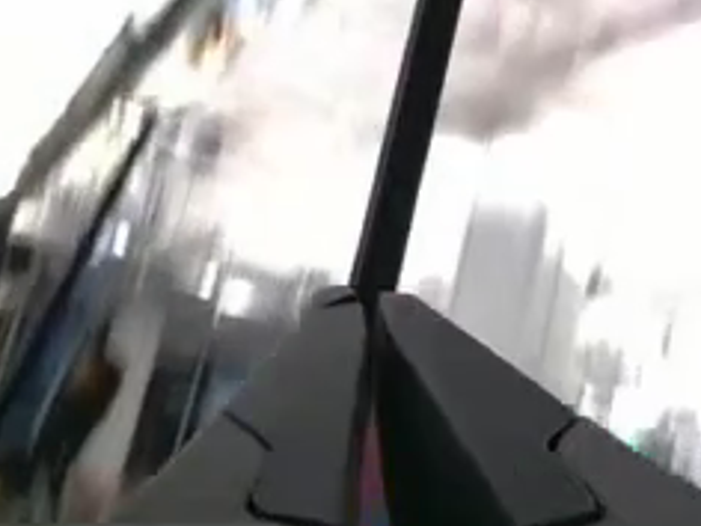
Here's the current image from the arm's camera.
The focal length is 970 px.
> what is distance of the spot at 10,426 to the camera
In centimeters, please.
136.0
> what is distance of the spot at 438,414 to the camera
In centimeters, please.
7.8
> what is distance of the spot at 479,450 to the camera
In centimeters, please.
7.1
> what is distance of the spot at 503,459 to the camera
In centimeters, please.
7.0
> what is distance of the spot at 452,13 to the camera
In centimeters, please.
86.4
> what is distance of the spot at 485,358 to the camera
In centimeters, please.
8.8
